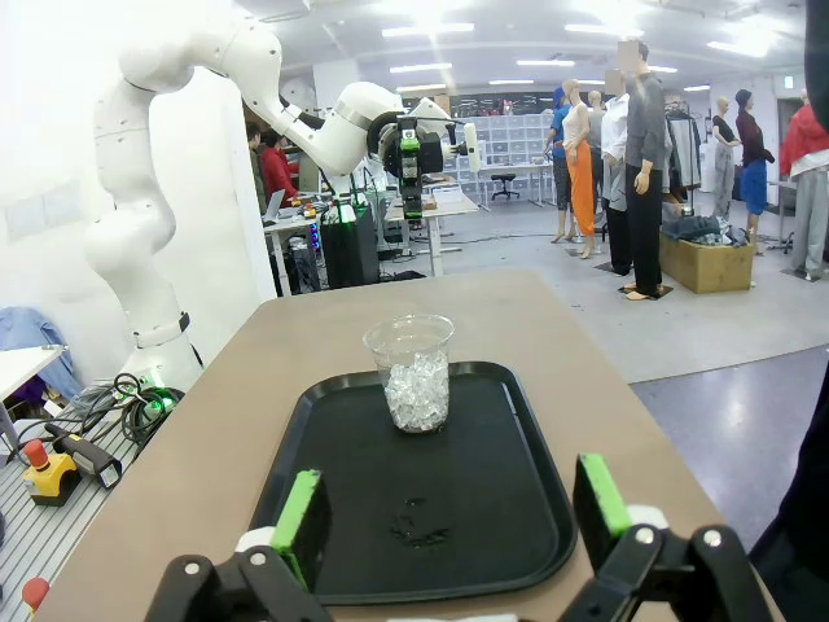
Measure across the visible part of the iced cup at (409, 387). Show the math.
True span ≈ 11.6 cm
Opposite edges: (409, 315), (409, 432)
Span in the image = 432 − 315 = 117 px
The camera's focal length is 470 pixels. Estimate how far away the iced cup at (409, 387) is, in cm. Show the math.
Distance = focal length × true span / span in the image = 470 × 11.6 / 117 = 46.6 cm
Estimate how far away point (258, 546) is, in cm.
9.4
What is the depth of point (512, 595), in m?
0.27
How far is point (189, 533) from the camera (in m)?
0.36
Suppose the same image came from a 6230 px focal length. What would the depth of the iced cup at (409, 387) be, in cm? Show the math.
Distance = focal length × true span / span in the image = 6230 × 11.6 / 117 = 617.7 cm
